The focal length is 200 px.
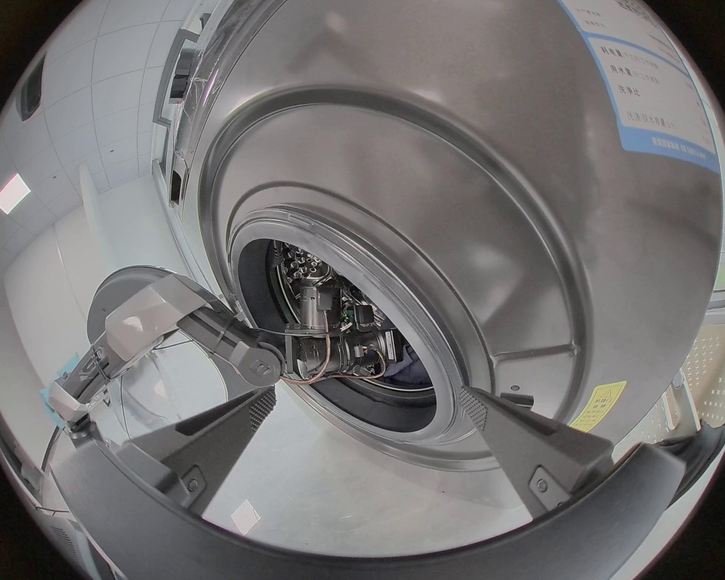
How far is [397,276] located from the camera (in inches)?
3.90

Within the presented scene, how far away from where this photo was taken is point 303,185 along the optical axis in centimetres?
10.3

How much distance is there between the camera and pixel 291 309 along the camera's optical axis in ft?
1.18

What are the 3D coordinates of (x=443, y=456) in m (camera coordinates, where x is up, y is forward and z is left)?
(-0.209, 0.192, -0.102)

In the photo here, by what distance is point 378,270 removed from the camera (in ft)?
0.33

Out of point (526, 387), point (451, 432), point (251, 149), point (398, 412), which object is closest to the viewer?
point (526, 387)

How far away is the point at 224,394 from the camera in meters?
0.33

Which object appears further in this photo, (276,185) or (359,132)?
(276,185)

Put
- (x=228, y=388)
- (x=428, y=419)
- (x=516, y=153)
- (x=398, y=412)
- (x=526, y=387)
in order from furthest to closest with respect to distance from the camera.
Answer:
1. (x=228, y=388)
2. (x=398, y=412)
3. (x=428, y=419)
4. (x=526, y=387)
5. (x=516, y=153)

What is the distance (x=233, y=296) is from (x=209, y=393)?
0.660 ft

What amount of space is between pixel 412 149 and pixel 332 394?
0.36m

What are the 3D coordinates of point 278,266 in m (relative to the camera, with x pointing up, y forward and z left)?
(0.039, 0.308, 0.136)

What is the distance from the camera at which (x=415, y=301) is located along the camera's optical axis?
9.9cm

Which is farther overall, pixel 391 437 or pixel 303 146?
pixel 391 437

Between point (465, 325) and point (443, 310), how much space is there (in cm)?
1.4

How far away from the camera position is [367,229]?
0.10 meters

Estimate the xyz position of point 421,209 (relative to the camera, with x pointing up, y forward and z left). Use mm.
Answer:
(32, 75, -24)

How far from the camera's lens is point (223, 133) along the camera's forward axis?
0.10 meters

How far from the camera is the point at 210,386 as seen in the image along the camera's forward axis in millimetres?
299

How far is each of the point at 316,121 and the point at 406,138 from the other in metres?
0.04

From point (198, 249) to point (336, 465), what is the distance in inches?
25.52

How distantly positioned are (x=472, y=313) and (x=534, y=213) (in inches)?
2.09

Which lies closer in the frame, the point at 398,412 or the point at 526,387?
the point at 526,387
